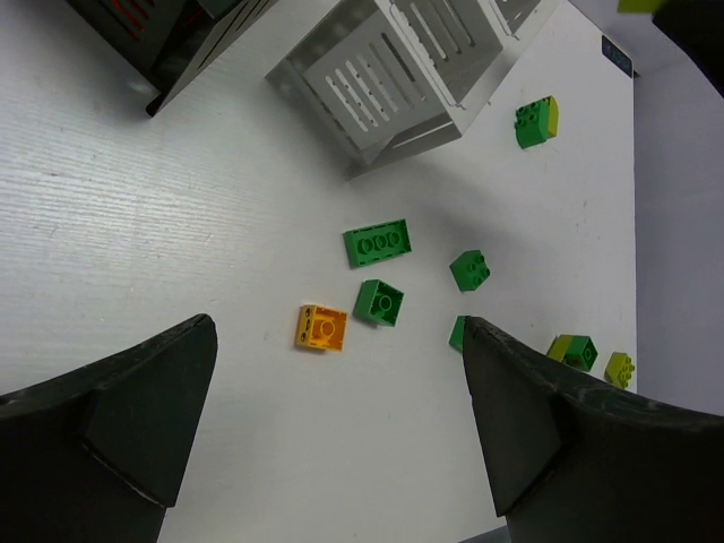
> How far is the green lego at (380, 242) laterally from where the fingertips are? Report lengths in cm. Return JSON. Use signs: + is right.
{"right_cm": 2.8}
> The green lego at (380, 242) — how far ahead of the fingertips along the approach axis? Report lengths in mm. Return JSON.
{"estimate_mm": 195}
